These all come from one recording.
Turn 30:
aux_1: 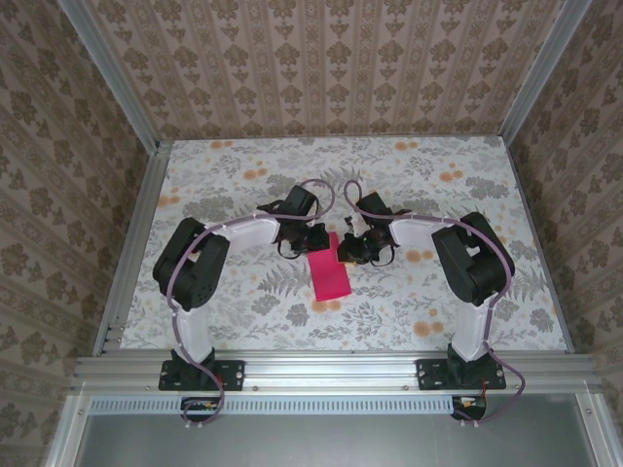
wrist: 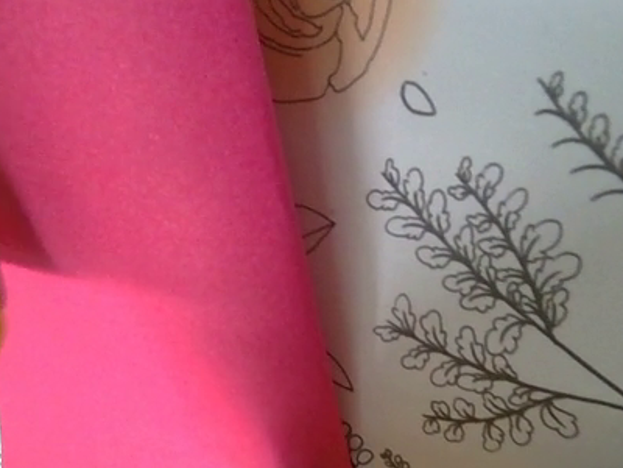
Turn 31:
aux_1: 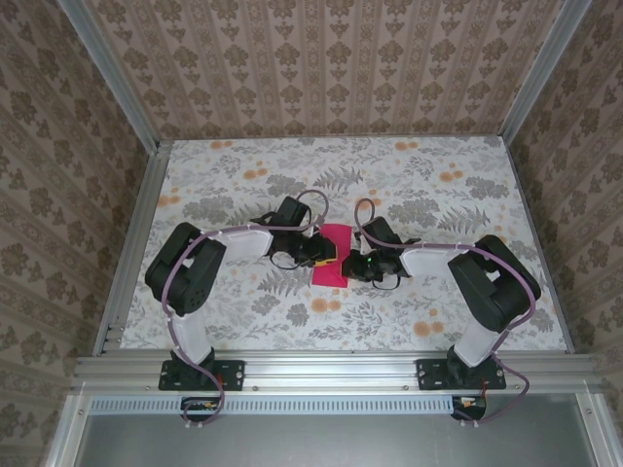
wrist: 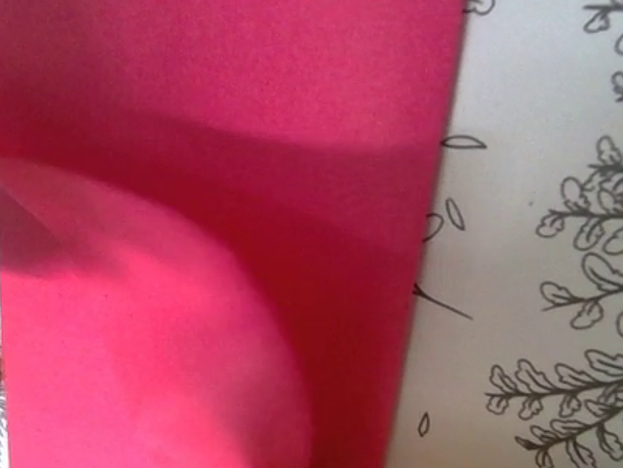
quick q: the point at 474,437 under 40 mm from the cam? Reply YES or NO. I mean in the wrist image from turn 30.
NO.
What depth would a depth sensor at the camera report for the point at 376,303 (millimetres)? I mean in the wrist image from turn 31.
78 mm.
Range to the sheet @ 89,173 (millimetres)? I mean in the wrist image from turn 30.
83 mm.
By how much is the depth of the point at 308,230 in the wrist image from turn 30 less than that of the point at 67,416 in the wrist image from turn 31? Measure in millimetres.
43 mm.
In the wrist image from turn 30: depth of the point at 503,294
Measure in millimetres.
67 mm.
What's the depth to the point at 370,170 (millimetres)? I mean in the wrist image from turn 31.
75 mm.
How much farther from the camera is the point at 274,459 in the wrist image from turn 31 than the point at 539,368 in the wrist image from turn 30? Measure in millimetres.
23 mm.
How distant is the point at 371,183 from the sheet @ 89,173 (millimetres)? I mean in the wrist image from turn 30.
39 mm.
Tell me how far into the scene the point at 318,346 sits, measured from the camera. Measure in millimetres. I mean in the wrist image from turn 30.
81 mm.
